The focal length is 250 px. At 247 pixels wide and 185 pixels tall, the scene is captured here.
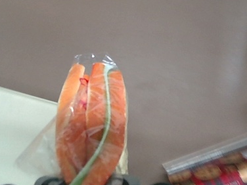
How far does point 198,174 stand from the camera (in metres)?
0.487

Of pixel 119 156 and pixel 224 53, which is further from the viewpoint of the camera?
pixel 224 53

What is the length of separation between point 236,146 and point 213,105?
97 mm

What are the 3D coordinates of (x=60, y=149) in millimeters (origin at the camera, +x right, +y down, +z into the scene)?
(-31, 28, 126)

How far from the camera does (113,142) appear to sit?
123 mm

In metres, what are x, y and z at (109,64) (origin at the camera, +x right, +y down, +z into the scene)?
(-0.009, -0.017, 0.151)

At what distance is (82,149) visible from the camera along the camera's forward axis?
12.5 cm

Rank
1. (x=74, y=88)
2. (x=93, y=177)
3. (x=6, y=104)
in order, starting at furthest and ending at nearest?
1. (x=6, y=104)
2. (x=74, y=88)
3. (x=93, y=177)

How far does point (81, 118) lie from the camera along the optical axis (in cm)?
12.9

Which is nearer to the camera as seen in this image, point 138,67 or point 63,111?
point 63,111

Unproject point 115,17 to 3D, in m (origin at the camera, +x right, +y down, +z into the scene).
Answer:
(-0.017, -0.168, 0.555)

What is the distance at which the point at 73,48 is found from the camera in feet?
1.798

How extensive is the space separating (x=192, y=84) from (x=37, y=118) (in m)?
0.343

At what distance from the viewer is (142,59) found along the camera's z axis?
55.5 cm

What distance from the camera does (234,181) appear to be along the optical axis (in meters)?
0.441

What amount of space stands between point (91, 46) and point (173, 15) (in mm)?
195

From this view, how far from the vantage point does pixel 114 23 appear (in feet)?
1.819

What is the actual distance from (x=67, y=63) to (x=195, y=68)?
28.1 centimetres

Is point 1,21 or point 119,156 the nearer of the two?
point 119,156

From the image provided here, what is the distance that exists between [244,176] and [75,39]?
0.414 m

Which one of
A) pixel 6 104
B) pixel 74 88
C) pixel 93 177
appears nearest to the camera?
pixel 93 177

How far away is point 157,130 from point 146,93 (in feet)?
0.268

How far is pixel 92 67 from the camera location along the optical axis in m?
0.155
